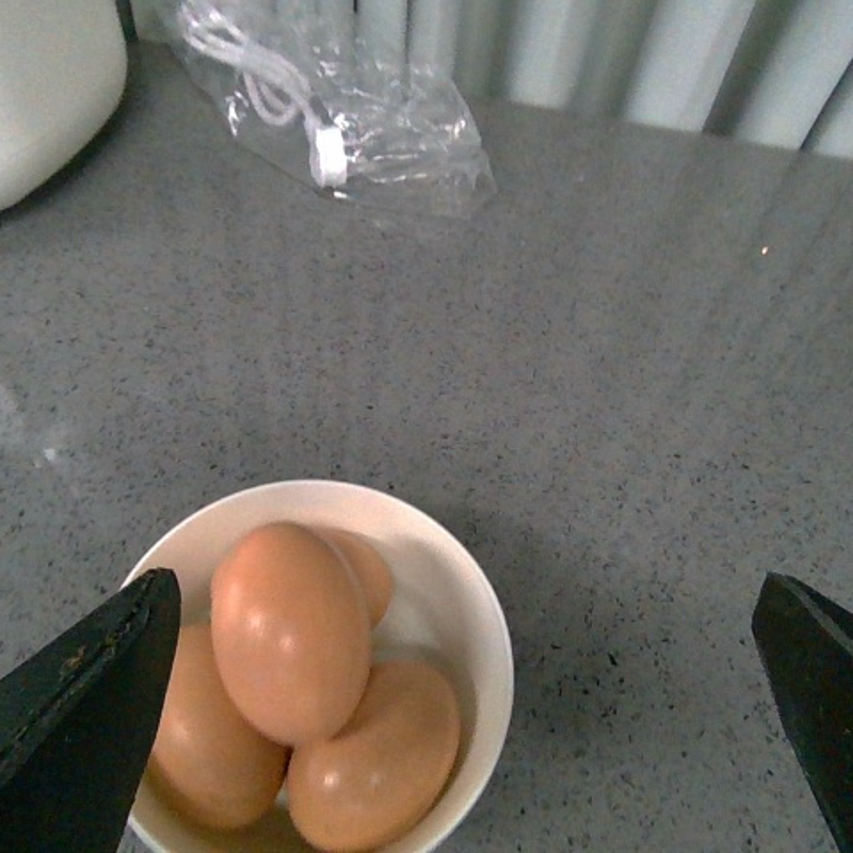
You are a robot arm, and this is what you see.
What's the sideways correction so the jaws line up with the smooth orange-brown egg at 359,786?
Answer: 1.8 cm left
how far away is the white bowl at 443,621 from the camera in this shot
Answer: 23.6 cm
Moving forward 9 cm along where it's aimed, does the hand stay short of the smooth orange-brown egg at 359,786?
Answer: nope
wrist camera: gripper needs up or down to point at the white bowl?
Answer: down
